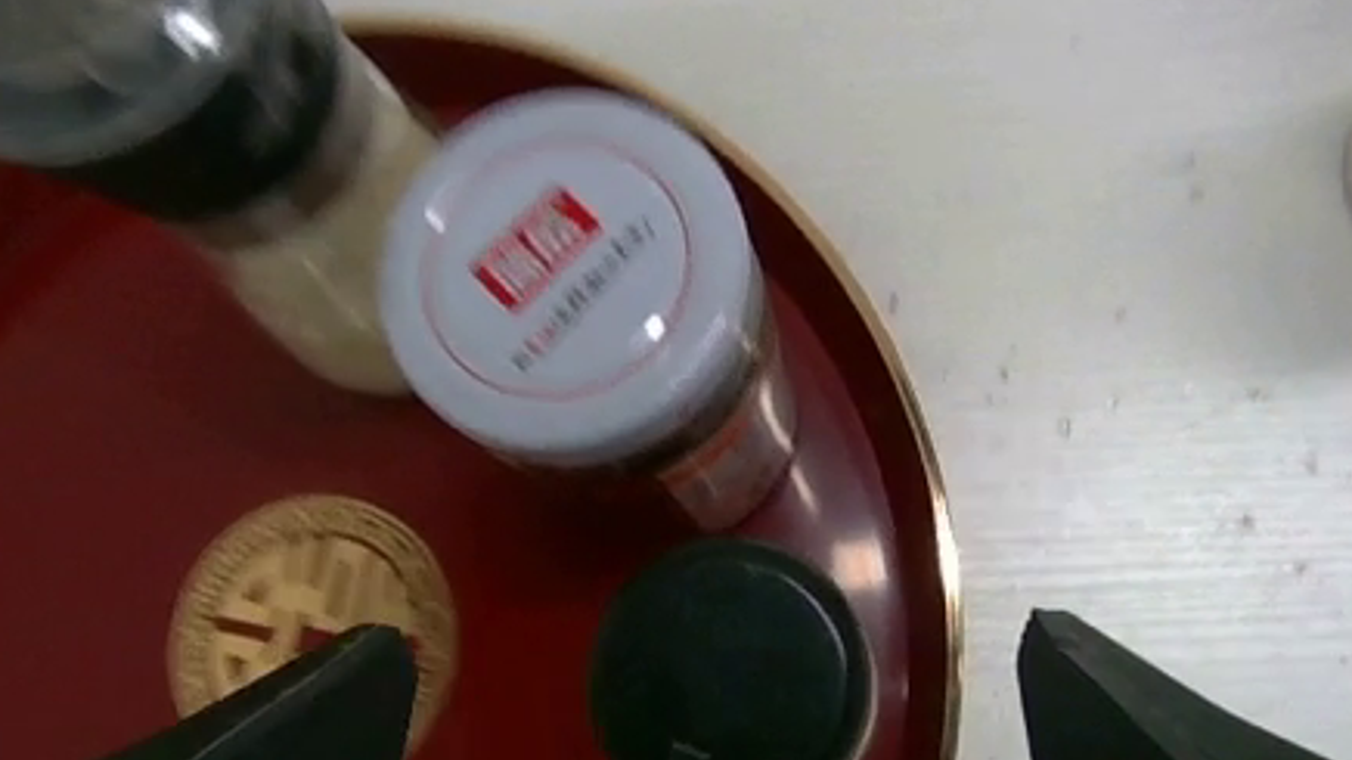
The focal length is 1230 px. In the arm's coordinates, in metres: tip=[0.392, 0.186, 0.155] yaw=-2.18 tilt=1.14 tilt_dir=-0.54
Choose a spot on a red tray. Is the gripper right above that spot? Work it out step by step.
Red tray: pixel (26, 448)
Where the gripper would land: (739, 667)
Offset right in the picture ≈ -0.200 m
Offset up in the picture ≈ 0.072 m
Picture right, in the arm's axes = (cos(yaw), sin(yaw)) = (cos(-2.18), sin(-2.18)) = (-0.572, -0.820)
Picture up, in the arm's axes = (-sin(yaw), cos(yaw)) = (0.820, -0.572)
Move = offset right × picture right + offset up × picture up = -0.200 × (-0.572, -0.820) + 0.072 × (0.820, -0.572) = (0.173, 0.123) m
Goal = tip + move = (0.392, 0.186) + (0.173, 0.123) = (0.565, 0.309) m
Distance to move = √(0.173² + 0.123²) = 0.212 m
Lined up (within 0.02 m)? 0.212 ≥ 0.02, so no
